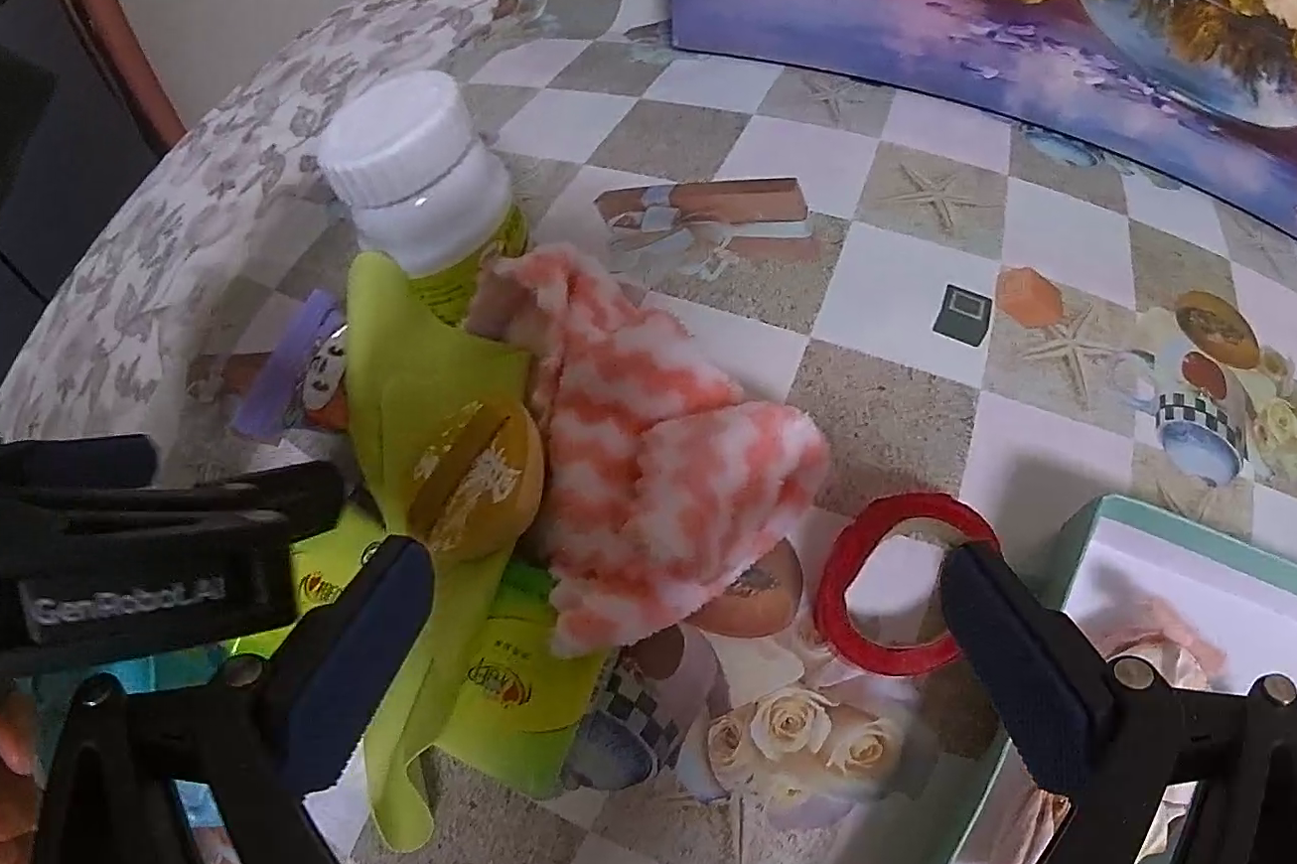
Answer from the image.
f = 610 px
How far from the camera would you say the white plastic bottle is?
164 millimetres

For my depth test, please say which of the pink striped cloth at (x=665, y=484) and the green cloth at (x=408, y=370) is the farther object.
the green cloth

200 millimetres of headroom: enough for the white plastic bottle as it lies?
yes

